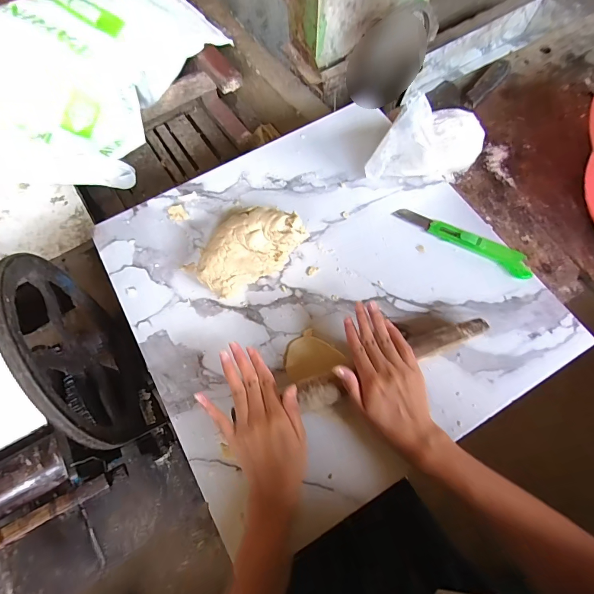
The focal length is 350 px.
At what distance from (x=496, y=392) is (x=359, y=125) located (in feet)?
1.453

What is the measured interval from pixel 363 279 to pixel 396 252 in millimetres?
63

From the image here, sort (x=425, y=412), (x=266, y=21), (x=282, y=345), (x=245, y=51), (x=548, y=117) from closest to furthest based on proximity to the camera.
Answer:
(x=425, y=412)
(x=282, y=345)
(x=548, y=117)
(x=245, y=51)
(x=266, y=21)

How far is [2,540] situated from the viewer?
36.6cm

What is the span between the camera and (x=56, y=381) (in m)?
0.418

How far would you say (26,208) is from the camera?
767 mm

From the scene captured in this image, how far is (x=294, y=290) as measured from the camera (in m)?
0.465

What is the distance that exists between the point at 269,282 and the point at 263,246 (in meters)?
0.058

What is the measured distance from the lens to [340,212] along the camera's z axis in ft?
1.658

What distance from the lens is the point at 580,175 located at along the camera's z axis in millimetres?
511

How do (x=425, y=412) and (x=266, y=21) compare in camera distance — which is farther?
(x=266, y=21)

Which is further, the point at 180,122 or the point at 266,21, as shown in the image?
the point at 266,21

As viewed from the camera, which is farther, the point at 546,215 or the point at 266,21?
the point at 266,21

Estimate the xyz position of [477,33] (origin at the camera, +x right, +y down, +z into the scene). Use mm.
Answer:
(893, -1298, 1705)

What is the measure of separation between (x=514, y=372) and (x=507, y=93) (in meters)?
0.487

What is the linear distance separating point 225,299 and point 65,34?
0.694 meters

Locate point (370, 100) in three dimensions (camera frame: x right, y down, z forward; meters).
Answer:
(0.216, -0.581, 1.019)

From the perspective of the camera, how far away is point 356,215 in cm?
50.4

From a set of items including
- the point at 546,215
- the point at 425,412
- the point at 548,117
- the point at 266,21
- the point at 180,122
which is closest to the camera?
the point at 425,412

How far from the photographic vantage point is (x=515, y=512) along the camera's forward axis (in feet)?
1.017

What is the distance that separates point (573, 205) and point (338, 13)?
64.0 centimetres

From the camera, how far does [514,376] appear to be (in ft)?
1.358

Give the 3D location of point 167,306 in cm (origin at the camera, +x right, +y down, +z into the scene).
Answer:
(-17.4, 1.2, 46.2)
